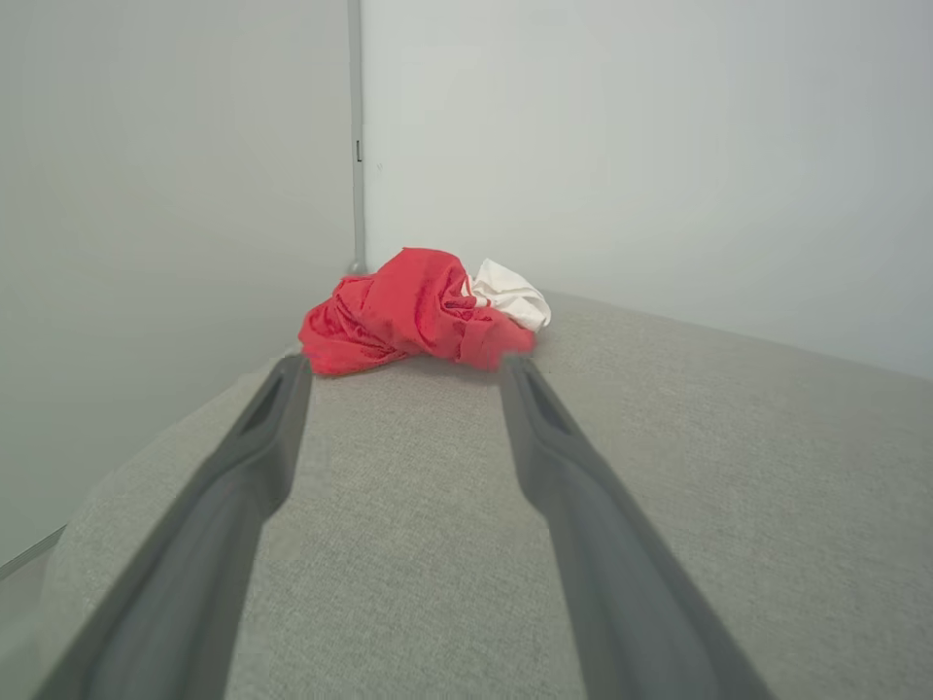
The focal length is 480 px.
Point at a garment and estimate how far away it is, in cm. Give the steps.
Pixel: (397, 312)
Opposite edges: (414, 249), (416, 354)
Size in the image = sqrt((416 - 414)^2 + (354 - 249)^2) = 105 px
Physical size: about 8.4 cm
Depth = focal length * physical size / size in the image = 480 * 8.4 / 105 = 38.4 cm
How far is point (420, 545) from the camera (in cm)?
24.6
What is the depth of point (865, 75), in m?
0.500
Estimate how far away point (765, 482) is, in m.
0.270
